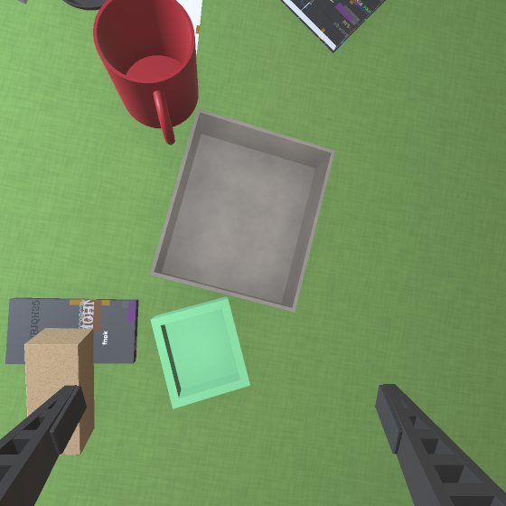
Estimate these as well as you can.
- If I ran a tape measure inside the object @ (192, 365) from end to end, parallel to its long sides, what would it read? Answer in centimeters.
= 7.5
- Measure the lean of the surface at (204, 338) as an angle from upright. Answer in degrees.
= 90
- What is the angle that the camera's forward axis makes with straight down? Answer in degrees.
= 8
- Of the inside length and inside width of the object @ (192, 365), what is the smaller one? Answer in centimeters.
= 6.4
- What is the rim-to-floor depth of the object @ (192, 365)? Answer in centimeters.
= 2.8
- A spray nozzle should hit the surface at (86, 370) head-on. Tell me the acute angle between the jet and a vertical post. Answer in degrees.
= 90
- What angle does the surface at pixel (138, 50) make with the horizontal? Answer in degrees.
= 90
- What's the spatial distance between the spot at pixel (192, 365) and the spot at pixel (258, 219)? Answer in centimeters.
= 17.9
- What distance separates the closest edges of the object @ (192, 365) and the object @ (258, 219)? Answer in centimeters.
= 0.5
